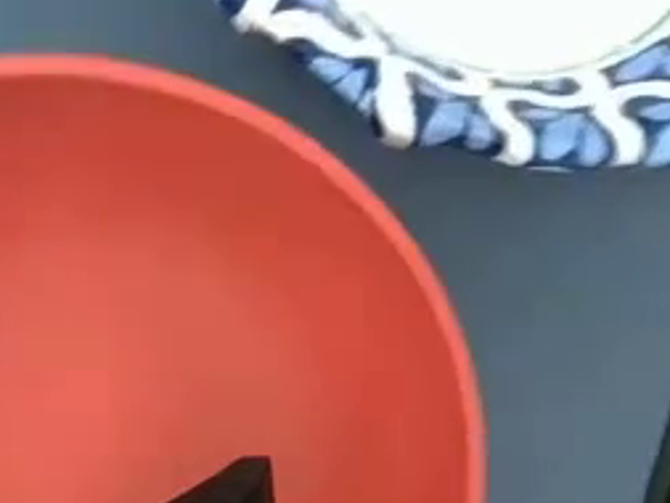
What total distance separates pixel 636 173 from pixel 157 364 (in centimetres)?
15.1

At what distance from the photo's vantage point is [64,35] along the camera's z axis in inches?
9.12

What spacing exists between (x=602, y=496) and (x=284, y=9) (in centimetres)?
17.9

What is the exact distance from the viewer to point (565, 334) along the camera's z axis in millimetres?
259

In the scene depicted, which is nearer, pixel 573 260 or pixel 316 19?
pixel 316 19

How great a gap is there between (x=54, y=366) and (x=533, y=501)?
0.149m

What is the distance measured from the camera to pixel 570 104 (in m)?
0.214

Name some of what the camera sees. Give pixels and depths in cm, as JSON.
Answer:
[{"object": "red bowl", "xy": [11, 395], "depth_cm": 22.8}]

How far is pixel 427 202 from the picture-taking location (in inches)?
9.81

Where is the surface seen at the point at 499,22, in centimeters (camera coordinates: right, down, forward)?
(4.6, -6.2, 24.0)

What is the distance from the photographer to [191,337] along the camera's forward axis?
0.766ft

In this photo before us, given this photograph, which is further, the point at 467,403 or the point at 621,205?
the point at 621,205

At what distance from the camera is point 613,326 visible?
260mm

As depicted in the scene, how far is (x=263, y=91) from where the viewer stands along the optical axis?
23.9 cm

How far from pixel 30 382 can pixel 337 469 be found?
0.083 meters

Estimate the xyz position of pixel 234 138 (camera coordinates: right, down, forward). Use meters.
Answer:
(-0.019, -0.021, 0.172)

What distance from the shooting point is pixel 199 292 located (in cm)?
23.1
